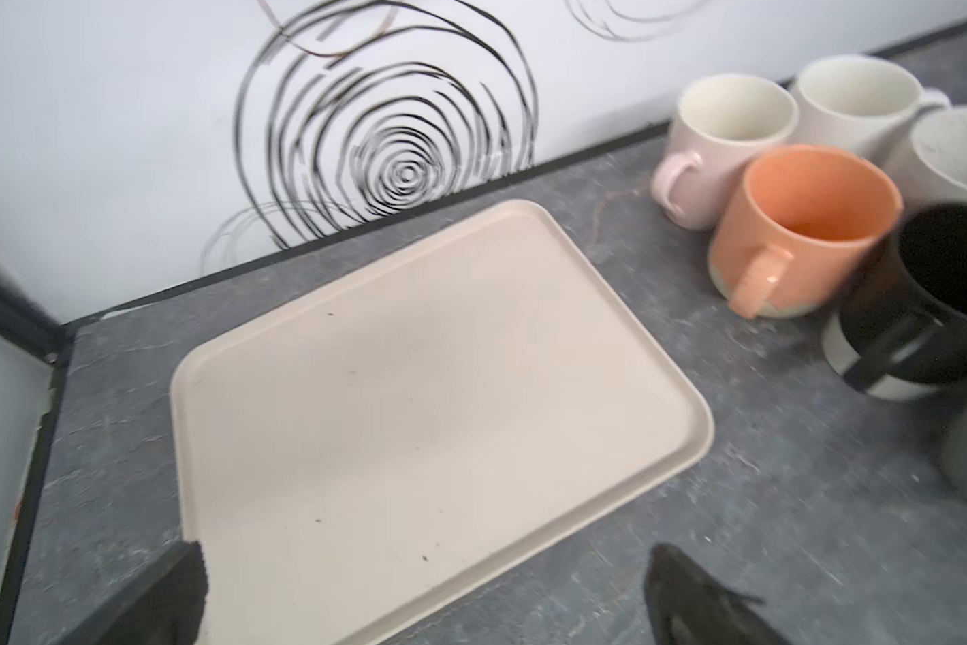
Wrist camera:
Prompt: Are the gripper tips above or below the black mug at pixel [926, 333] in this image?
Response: below

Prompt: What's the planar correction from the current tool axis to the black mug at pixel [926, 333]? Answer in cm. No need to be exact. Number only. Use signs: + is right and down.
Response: (+28, +4)

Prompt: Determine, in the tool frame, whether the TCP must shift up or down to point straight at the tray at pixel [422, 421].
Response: down

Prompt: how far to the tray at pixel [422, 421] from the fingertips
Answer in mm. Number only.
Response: 272

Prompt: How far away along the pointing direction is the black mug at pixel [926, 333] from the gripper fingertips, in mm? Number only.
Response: 153

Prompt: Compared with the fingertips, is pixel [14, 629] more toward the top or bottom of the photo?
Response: bottom

